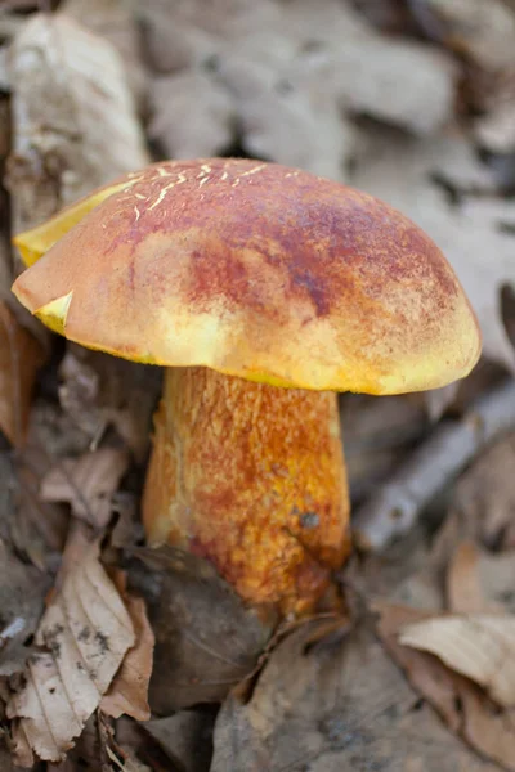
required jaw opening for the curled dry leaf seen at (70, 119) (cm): 3.4
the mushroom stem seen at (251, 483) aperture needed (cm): 5.0
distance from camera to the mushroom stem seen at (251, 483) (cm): 20.5
